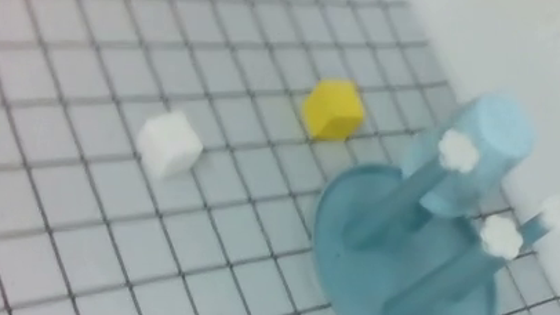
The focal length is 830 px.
<question>Can you estimate how wide the yellow cube actually is in inches?</question>
<answer>2.1</answer>
